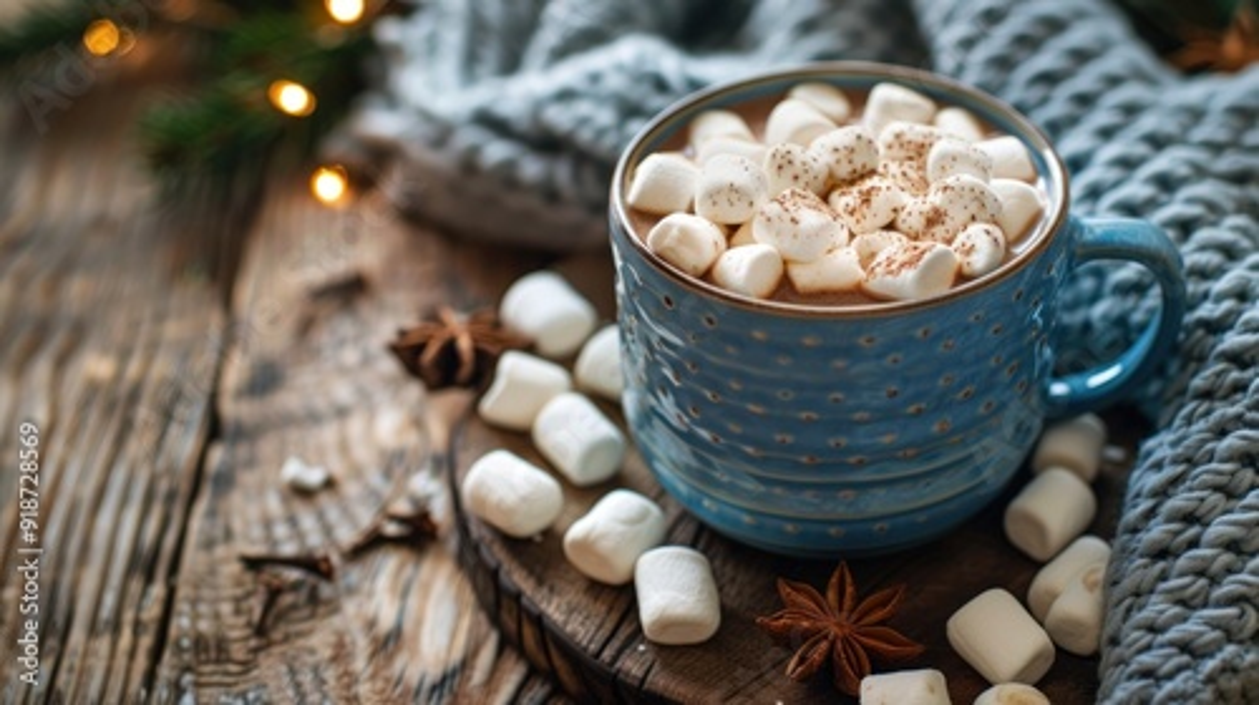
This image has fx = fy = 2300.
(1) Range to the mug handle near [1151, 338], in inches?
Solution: 20.1
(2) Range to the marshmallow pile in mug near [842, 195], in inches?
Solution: 19.4
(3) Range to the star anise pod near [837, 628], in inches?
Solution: 19.1
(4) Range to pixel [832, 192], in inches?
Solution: 19.6
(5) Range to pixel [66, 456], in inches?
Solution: 23.5
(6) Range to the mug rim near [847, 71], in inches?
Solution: 20.9
